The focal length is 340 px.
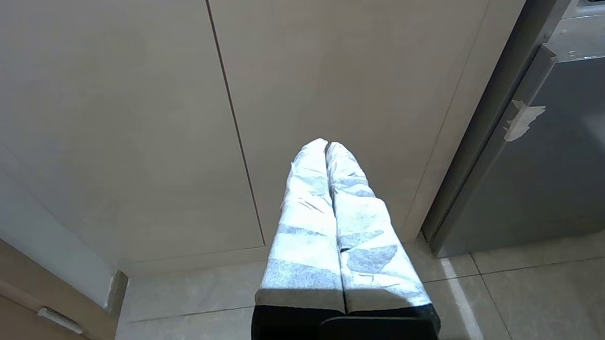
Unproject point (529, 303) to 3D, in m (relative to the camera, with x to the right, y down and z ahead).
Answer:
(0.718, 0.424, 1.083)

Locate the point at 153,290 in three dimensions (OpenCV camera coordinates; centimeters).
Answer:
(-53.0, 43.0, 119.5)

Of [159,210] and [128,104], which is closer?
[128,104]

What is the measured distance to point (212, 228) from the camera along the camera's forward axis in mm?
1036

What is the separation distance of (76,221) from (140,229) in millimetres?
165

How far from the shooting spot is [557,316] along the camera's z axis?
1.055 m

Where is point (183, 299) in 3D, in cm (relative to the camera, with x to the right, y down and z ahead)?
(-41.4, 44.8, 117.0)

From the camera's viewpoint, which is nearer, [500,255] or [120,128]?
[120,128]

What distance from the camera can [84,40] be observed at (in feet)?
1.784

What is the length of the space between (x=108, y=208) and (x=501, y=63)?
3.285 ft

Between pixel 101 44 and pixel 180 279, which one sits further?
pixel 180 279

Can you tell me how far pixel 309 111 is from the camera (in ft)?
2.336

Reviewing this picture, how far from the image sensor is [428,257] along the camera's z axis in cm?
118.2

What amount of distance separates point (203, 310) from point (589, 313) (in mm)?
1220

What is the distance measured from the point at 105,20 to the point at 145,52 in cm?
7.2

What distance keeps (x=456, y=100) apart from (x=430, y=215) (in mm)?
491

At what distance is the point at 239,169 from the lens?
2.734ft

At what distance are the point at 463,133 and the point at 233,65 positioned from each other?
568 mm

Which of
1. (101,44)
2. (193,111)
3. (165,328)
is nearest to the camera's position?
(101,44)

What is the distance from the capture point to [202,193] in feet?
2.933

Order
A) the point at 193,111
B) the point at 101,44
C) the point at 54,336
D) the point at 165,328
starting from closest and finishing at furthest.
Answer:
the point at 101,44
the point at 193,111
the point at 54,336
the point at 165,328

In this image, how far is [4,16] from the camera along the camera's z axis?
50.2 centimetres

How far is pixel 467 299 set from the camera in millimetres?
1102
